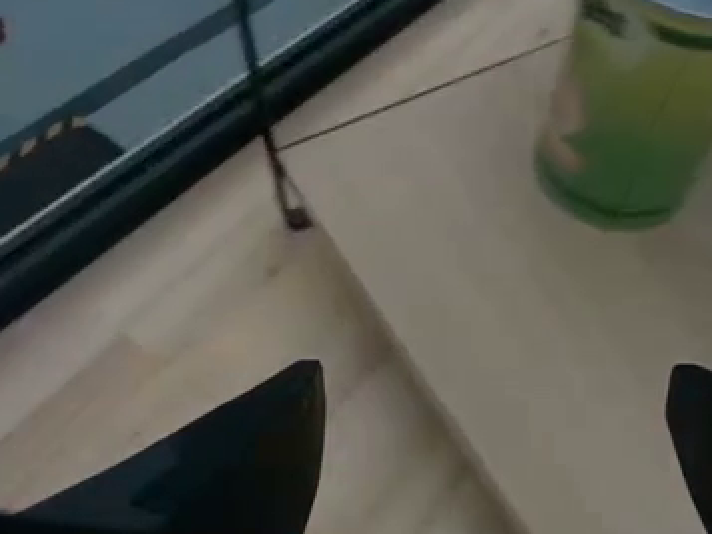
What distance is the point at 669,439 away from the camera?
20.3 cm

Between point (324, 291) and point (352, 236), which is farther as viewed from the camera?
point (324, 291)

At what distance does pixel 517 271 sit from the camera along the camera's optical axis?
0.243 meters

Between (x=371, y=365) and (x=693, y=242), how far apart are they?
14.2 cm

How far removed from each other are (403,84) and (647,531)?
0.857ft

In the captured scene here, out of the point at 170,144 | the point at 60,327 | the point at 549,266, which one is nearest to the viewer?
the point at 549,266

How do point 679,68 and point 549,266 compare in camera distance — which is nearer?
point 679,68

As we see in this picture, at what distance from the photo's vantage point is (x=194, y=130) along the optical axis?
0.325 meters

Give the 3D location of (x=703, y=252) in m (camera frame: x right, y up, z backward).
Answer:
(0.140, 0.006, -0.243)

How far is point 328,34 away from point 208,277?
0.153 meters

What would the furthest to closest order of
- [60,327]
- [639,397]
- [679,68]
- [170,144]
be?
[170,144], [60,327], [639,397], [679,68]

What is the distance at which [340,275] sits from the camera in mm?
297

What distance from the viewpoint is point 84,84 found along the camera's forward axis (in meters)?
1.562

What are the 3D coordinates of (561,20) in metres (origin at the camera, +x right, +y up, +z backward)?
(0.128, 0.153, -0.390)

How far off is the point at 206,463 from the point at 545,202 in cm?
21.9

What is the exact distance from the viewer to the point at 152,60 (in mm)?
1597

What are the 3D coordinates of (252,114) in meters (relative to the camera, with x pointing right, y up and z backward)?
(-0.050, 0.076, -0.334)

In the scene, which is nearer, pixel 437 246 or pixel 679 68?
pixel 679 68

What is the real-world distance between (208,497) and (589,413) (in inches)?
6.89

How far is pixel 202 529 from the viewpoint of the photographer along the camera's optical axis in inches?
2.53

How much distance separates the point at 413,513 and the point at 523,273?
3.91 inches

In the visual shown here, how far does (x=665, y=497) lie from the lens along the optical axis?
193mm

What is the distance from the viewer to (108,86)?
1542 millimetres
